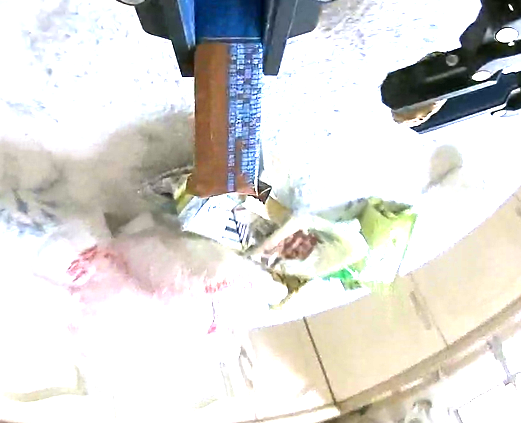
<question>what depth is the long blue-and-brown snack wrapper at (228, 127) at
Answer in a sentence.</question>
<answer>It's about 102 millimetres away.</answer>
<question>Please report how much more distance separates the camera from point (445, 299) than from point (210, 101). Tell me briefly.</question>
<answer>by 920 millimetres</answer>
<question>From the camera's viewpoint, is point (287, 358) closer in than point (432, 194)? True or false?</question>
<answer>false</answer>
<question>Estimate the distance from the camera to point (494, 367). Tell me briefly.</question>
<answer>Around 1267 millimetres.</answer>
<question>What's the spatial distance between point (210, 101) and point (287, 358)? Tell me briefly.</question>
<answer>Around 1154 millimetres, point to point.</answer>
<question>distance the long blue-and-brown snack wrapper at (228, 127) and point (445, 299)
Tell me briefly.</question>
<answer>approx 1121 millimetres</answer>
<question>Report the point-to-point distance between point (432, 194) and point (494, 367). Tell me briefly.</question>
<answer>Roughly 1476 millimetres in a straight line.</answer>
